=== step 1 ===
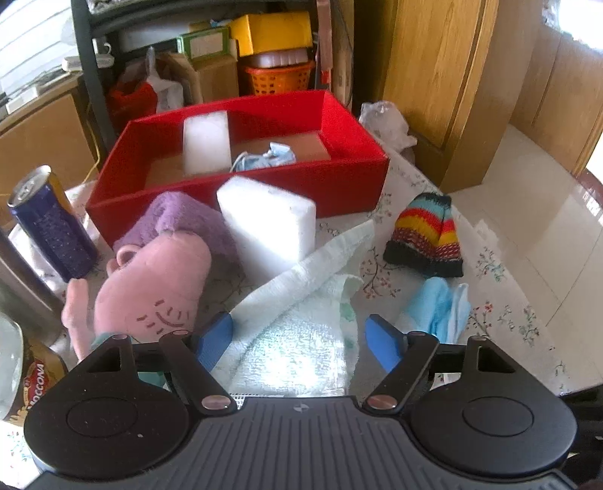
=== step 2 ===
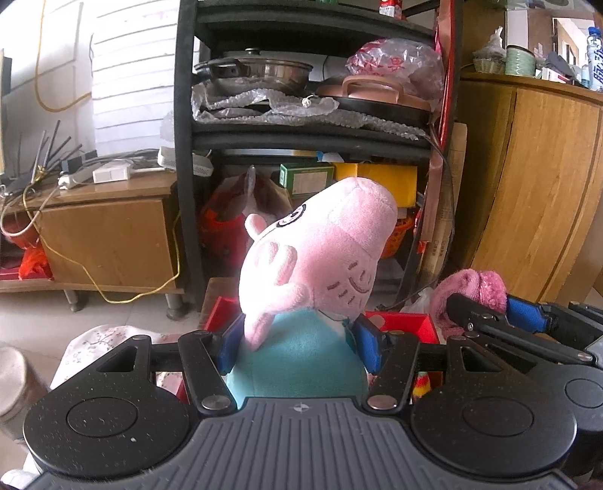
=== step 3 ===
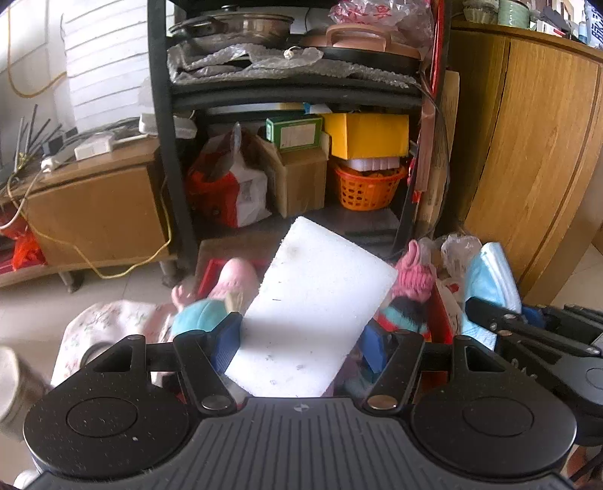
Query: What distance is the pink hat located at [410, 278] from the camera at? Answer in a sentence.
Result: The photo places the pink hat located at [410, 278] at a depth of 29.0 cm.
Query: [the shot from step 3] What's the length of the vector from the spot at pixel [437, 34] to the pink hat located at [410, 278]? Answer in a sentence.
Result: The spot at pixel [437, 34] and the pink hat located at [410, 278] are 49.9 cm apart.
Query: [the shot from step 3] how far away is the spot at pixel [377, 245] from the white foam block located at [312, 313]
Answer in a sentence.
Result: Going straight from the white foam block located at [312, 313] to the spot at pixel [377, 245] covers 67.3 cm.
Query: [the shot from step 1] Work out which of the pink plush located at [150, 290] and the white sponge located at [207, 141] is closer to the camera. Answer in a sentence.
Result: Looking at the pink plush located at [150, 290] and the white sponge located at [207, 141], the camera sits closer to the pink plush.
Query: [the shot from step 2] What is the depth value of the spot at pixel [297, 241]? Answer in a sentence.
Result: The distance between the lens and the spot at pixel [297, 241] is 13.1 cm.
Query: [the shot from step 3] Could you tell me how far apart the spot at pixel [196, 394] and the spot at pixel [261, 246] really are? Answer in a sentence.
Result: The distance separating the spot at pixel [196, 394] and the spot at pixel [261, 246] is roughly 43.1 cm.
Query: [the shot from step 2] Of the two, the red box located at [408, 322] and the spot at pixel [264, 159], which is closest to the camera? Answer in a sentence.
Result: Of the two, the red box located at [408, 322] and the spot at pixel [264, 159], the one nearest the camera is the red box located at [408, 322].
